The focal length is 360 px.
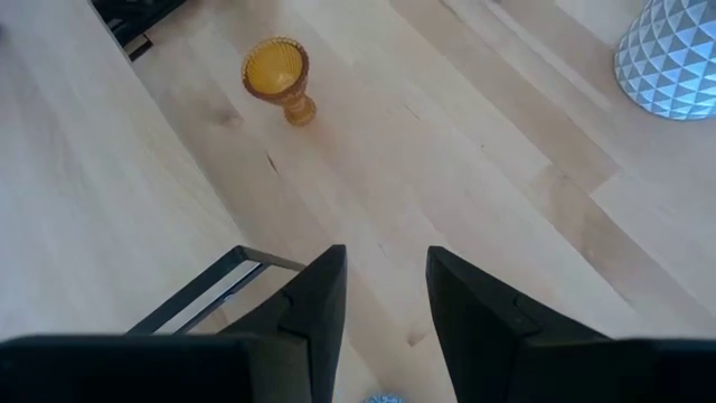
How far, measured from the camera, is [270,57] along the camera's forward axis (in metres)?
0.365

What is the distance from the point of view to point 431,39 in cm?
43.9

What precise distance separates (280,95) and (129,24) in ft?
1.016

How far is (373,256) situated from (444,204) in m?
0.094

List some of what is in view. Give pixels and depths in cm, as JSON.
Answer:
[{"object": "amber holder", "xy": [275, 74], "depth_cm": 36.6}, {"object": "pot", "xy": [674, 62], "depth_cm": 31.9}]

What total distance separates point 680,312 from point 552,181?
0.530ft

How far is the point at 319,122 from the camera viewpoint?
0.433m

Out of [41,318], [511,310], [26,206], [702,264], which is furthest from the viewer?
[702,264]

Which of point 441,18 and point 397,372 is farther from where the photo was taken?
point 441,18

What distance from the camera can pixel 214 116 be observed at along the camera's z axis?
45.7cm

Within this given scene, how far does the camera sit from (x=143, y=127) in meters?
0.290

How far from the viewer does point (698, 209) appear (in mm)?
350

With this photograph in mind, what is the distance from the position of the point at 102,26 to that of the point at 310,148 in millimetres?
225

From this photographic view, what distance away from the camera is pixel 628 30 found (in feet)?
1.242

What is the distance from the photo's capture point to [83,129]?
0.299 meters

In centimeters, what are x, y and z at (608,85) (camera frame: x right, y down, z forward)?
(27.5, -12.5, 39.3)

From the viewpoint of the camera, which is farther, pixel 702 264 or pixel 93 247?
pixel 702 264

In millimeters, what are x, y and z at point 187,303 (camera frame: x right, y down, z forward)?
(-100, 62, 215)
